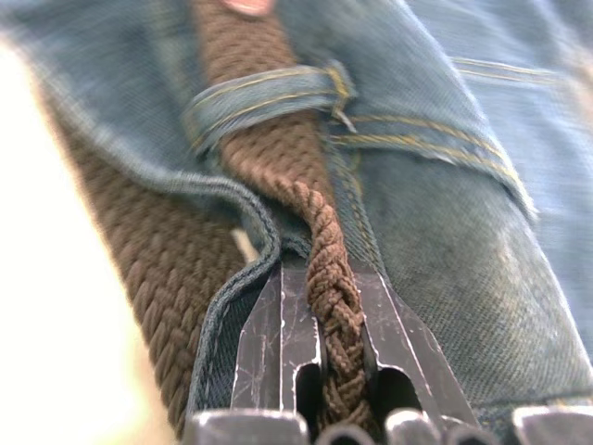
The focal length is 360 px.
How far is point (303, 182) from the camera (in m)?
0.095
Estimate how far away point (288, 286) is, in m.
0.071
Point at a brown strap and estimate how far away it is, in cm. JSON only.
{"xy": [176, 255], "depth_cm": 9.6}
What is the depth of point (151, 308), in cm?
8.9
